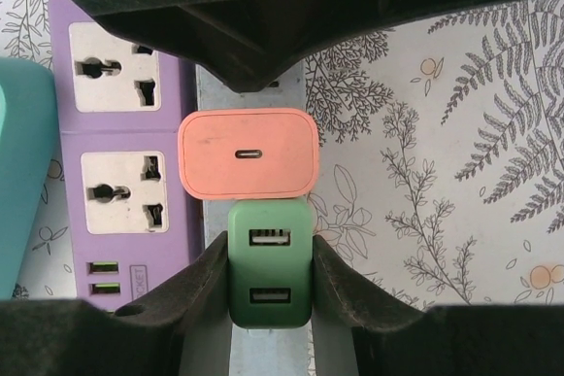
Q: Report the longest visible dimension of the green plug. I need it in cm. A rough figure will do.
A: Roughly 4 cm.
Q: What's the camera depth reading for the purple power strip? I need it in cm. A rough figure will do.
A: About 16 cm from the camera.
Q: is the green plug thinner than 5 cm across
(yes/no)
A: yes
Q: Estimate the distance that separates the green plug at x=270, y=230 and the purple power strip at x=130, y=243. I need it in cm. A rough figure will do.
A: Roughly 7 cm in a straight line.
